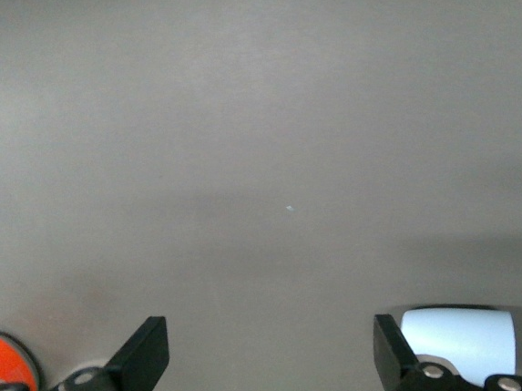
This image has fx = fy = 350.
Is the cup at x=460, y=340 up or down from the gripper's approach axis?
down
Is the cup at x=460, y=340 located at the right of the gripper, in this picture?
Yes
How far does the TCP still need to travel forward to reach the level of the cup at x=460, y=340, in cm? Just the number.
19.7
